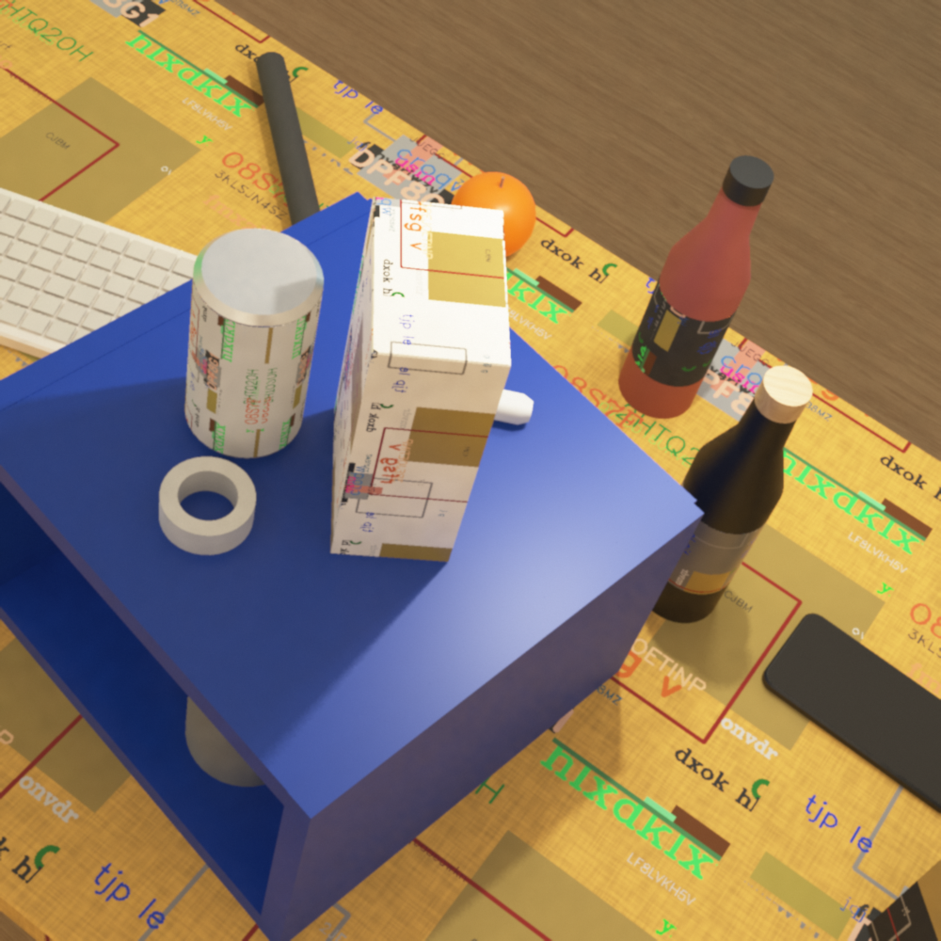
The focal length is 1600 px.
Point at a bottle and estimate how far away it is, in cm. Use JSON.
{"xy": [695, 297], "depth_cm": 110.7}
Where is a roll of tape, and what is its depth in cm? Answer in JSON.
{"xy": [206, 480], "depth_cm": 86.6}
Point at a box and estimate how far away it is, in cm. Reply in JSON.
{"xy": [419, 378], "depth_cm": 74.4}
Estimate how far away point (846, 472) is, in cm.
121.9
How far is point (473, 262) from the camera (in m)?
0.771
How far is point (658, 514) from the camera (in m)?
0.920
